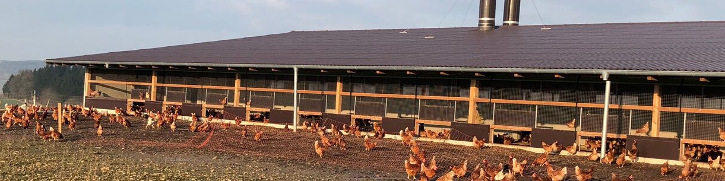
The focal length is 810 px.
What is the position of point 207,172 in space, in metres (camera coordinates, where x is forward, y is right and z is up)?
(13.42, -2.61, -1.38)

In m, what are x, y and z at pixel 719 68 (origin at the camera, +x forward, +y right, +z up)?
(15.26, 6.46, 0.39)

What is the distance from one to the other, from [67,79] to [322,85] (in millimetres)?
53228

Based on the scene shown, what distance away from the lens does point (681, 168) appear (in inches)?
630

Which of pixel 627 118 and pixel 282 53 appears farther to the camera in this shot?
pixel 282 53

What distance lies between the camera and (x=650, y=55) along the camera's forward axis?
60.3 ft

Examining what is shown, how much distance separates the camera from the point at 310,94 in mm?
22755

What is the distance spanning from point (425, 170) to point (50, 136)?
935 centimetres

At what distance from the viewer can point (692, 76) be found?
16489 mm

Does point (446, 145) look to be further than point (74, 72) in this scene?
No

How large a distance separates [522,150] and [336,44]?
34.3 ft

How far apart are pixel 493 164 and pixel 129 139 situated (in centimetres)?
821

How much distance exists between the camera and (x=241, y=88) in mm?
23979

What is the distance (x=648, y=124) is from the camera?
17310 mm

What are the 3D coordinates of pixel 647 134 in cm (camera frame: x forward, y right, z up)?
(1737, 592, -92)

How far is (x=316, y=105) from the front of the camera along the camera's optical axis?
73.8 feet

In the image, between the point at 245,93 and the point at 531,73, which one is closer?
the point at 531,73

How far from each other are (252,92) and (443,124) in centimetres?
639

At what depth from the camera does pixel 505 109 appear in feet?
63.3

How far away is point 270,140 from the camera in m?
18.6

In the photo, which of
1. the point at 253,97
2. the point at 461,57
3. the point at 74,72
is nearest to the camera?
the point at 461,57

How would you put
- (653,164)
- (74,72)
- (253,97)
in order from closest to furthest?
(653,164), (253,97), (74,72)

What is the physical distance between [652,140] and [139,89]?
16.3 m
